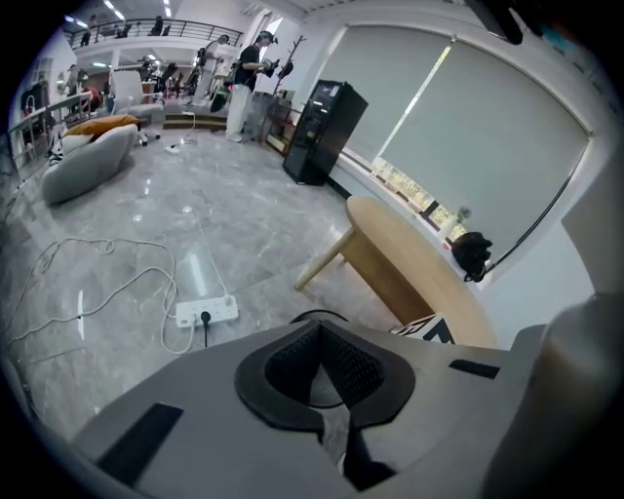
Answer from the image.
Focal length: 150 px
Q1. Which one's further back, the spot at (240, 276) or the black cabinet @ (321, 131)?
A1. The black cabinet @ (321, 131).

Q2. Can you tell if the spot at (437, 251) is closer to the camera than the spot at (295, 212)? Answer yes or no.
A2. Yes.

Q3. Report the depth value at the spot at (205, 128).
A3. Approximately 1.640 m.

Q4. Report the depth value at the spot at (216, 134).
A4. Approximately 1.642 m.

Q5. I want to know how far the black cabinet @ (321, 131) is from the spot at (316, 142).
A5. Approximately 0.113 m.

